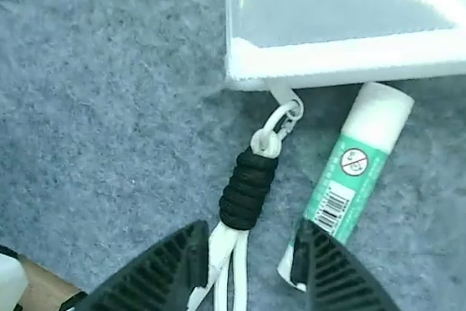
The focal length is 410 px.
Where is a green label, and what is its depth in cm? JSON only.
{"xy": [351, 172], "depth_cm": 15.1}
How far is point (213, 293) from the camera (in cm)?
18.3
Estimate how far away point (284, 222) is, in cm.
17.6
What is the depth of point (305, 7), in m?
0.146
